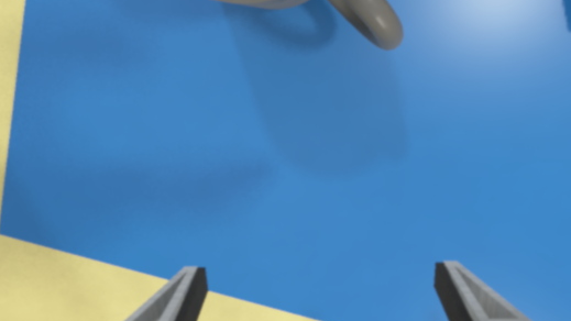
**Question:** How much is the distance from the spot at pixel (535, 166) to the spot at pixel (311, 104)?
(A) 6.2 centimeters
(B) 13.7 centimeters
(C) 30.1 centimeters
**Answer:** (B) 13.7 centimeters

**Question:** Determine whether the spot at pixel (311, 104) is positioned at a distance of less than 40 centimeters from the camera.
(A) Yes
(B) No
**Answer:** (A) Yes

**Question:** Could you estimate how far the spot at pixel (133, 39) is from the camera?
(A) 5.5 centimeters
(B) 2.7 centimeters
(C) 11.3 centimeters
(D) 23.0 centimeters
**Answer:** (D) 23.0 centimeters

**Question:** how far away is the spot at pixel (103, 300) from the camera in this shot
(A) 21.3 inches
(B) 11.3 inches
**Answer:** (B) 11.3 inches

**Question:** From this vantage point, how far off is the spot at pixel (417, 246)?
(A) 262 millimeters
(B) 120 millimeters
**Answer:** (A) 262 millimeters

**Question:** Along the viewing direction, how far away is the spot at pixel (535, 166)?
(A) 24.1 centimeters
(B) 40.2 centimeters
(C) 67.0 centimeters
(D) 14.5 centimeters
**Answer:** (A) 24.1 centimeters

